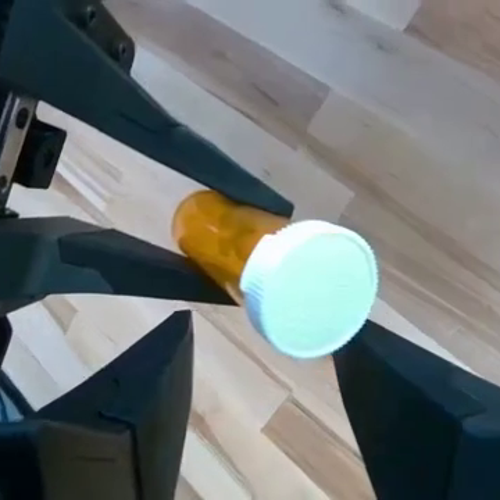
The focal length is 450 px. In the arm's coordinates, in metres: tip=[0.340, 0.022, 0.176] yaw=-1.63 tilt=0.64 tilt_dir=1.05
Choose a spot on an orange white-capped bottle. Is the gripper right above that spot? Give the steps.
Orange white-capped bottle: pixel (293, 268)
Going straight down, the gripper lands at: (417, 260)
Error right in the picture ≈ 0.013 m (as if seen from straight overhead; perspective puts the point's pixel left of the landing spot)
Error up in the picture ≈ 0.017 m
Picture right, in the arm's axes = (cos(yaw), sin(yaw)) = (cos(-1.63), sin(-1.63)) = (-0.059, -0.998)
Picture up, in the arm's axes = (-sin(yaw), cos(yaw)) = (0.998, -0.059)
Move = error right · picture right + error up · picture up = 0.013 · (-0.059, -0.998) + 0.017 · (0.998, -0.059) = (0.016, -0.014) m
New position = tip + move = (0.340, 0.022) + (0.016, -0.014) = (0.356, 0.008) m
Distance to move = √(0.016² + (-0.014)²) = 0.021 m
Lined up (within 0.02 m)? 0.021 ≥ 0.02, so no
